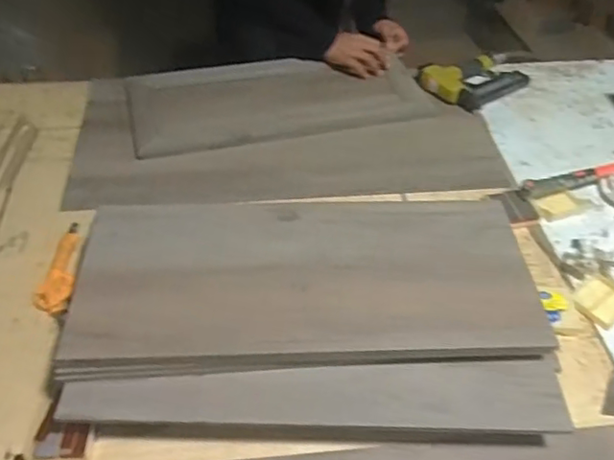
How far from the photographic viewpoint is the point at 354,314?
68.9cm

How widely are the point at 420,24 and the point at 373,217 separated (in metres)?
2.154

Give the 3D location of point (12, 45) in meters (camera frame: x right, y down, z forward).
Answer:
(-0.873, -0.549, 1.742)

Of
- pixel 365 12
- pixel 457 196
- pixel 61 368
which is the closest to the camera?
pixel 61 368

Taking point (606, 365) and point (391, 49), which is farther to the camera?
point (391, 49)

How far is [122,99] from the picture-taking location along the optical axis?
1.093 meters

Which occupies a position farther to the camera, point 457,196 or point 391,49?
point 391,49

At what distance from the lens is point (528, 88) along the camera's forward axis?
1.262m

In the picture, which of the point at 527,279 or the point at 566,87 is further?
the point at 566,87

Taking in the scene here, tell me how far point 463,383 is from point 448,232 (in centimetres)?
17.7

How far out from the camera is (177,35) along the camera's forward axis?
206.1 centimetres

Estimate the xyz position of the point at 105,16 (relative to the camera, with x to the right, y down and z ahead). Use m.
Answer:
(-0.650, -0.687, 1.888)

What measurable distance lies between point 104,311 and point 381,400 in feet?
1.069

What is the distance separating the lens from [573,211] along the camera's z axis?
0.990 meters

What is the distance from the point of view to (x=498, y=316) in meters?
0.685

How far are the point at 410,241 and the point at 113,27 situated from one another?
159.6 centimetres

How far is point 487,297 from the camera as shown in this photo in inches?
27.26

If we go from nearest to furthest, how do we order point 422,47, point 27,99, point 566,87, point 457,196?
point 457,196
point 27,99
point 566,87
point 422,47

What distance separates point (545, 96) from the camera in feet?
4.060

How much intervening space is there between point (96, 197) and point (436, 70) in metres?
0.675

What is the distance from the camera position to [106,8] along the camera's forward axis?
6.175ft

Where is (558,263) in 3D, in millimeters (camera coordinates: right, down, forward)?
(381, 50, 888)

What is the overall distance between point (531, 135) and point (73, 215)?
2.780ft
